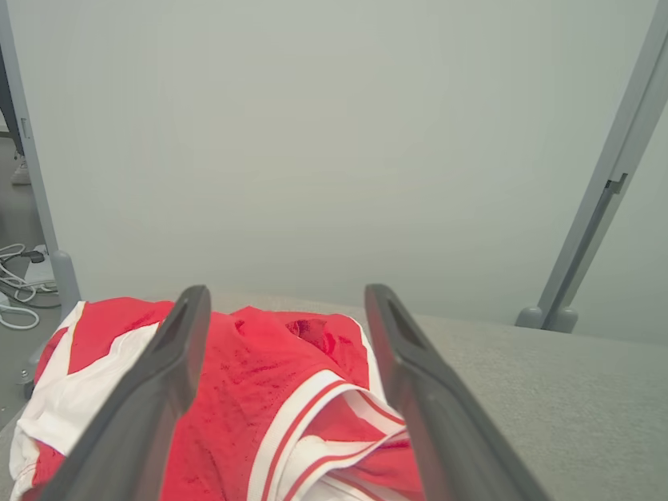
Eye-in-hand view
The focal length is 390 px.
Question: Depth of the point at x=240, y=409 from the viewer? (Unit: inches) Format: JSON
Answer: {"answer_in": 8}

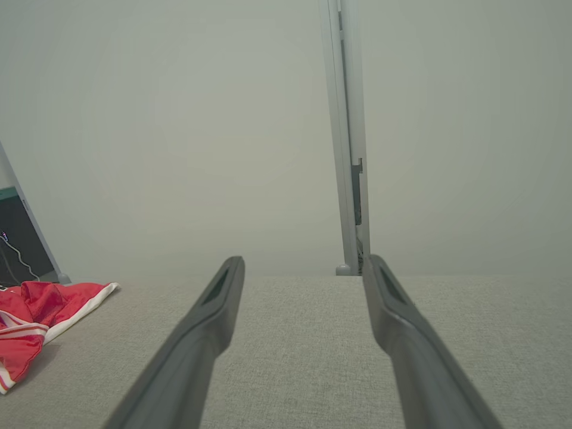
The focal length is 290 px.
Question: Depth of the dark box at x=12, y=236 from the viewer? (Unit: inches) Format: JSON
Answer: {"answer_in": 49}

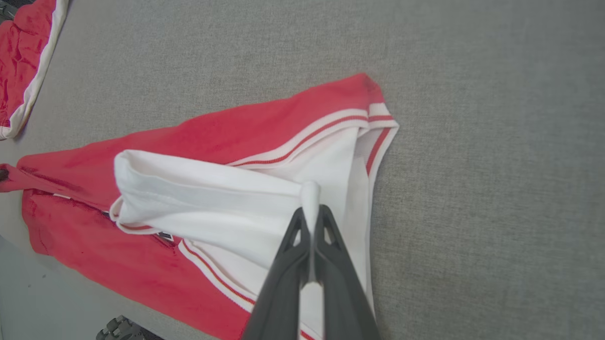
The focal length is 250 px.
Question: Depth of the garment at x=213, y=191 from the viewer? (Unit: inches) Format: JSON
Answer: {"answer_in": 5}

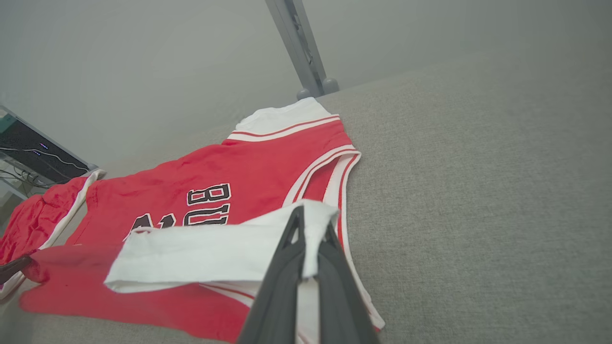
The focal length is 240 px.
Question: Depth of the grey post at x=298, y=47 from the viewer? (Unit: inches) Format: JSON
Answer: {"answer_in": 21}

